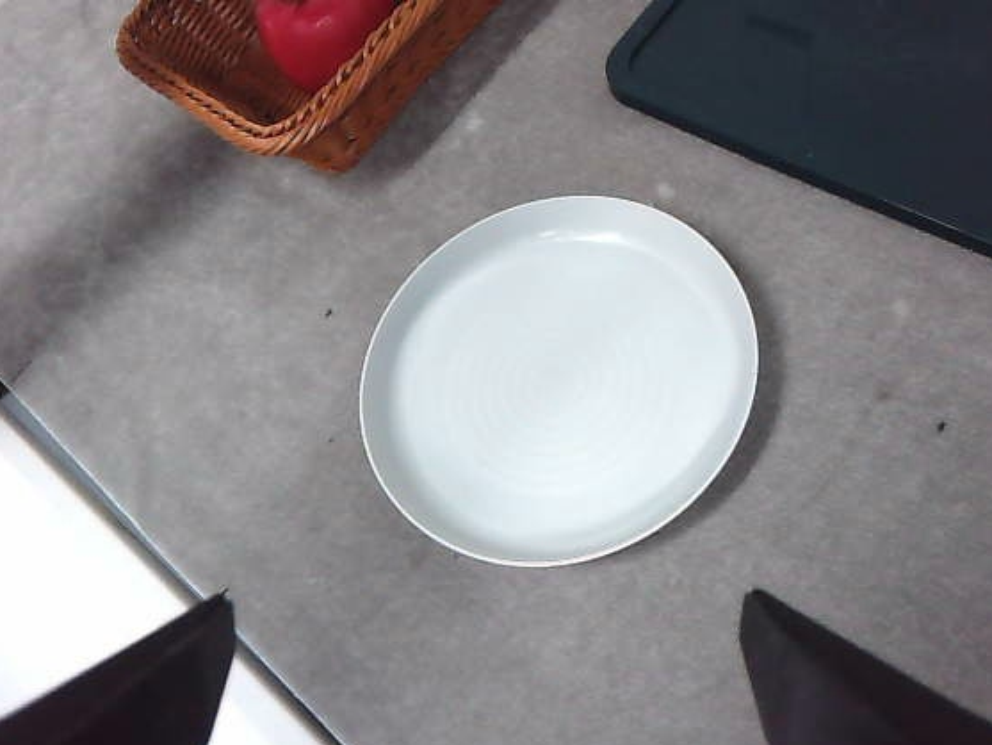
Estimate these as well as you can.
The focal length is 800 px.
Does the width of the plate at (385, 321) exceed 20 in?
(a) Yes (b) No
b
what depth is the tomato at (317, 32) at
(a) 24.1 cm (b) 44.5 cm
b
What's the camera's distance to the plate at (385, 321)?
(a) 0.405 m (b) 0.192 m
a
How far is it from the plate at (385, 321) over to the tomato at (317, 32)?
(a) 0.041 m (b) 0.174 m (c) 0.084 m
b
